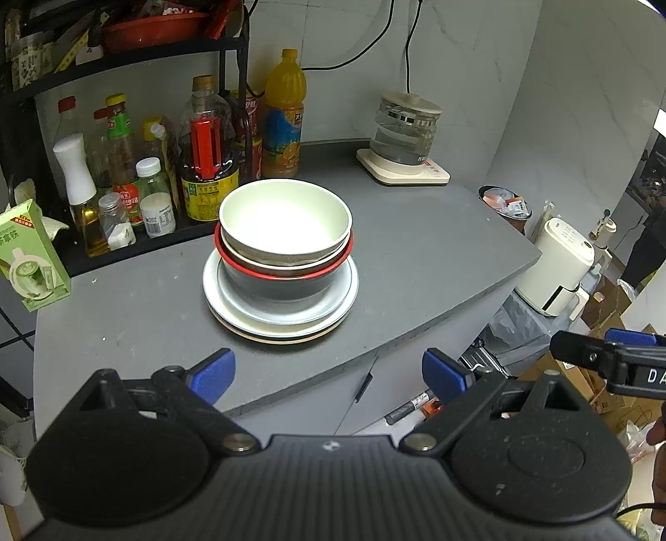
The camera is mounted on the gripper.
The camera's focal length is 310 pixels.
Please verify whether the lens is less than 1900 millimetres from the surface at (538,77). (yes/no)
Yes.

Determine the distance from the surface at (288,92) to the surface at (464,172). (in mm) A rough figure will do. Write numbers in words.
Eight hundred eighty-six millimetres.

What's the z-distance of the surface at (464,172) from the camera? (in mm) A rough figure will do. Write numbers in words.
One thousand one hundred thirty-three millimetres.

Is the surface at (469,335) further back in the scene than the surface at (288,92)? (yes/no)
Yes.

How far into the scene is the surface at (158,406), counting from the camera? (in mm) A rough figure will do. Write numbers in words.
Eighty-one millimetres.

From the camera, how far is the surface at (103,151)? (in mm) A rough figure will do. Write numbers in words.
Three hundred seventy-eight millimetres.

